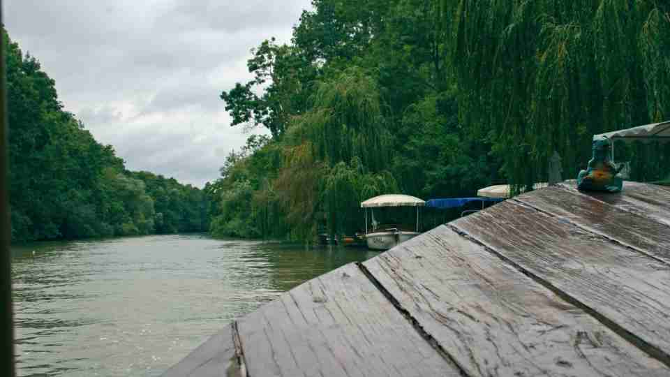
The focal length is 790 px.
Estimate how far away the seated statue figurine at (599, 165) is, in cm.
216.0
